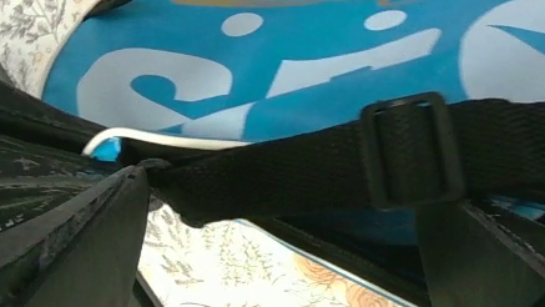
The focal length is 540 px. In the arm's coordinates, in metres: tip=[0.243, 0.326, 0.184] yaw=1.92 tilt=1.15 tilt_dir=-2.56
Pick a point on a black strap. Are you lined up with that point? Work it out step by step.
Black strap: pixel (428, 150)
Going straight down, the gripper lands at: (277, 178)
Error right in the image ≈ 0.047 m
Error up in the image ≈ 0.002 m
Image right, in the arm's axes = (cos(yaw), sin(yaw)) = (cos(1.92), sin(1.92)) = (-0.342, 0.940)
Image up, in the arm's axes = (-sin(yaw), cos(yaw)) = (-0.940, -0.342)
Move = error right * image right + error up * image up = 0.047 * (-0.342, 0.940) + 0.002 * (-0.940, -0.342) = (-0.018, 0.043) m
New position = tip + move = (0.243, 0.326) + (-0.018, 0.043) = (0.225, 0.369) m
Length of the move = sqrt((-0.018)^2 + 0.043^2) = 0.047 m
Lined up (within 0.02 m)? 0.047 >= 0.02, so no
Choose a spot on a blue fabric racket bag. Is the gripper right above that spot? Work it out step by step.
Blue fabric racket bag: pixel (494, 119)
Going straight down, the gripper lands at: (277, 178)
Error right in the image ≈ 0.058 m
Error up in the image ≈ 0.009 m
Image right, in the arm's axes = (cos(yaw), sin(yaw)) = (cos(1.92), sin(1.92)) = (-0.342, 0.940)
Image up, in the arm's axes = (-sin(yaw), cos(yaw)) = (-0.940, -0.342)
Move = error right * image right + error up * image up = 0.058 * (-0.342, 0.940) + 0.009 * (-0.940, -0.342) = (-0.028, 0.051) m
New position = tip + move = (0.243, 0.326) + (-0.028, 0.051) = (0.215, 0.377) m
Length of the move = sqrt((-0.028)^2 + 0.051^2) = 0.058 m
Lined up (within 0.02 m)? 0.058 >= 0.02, so no
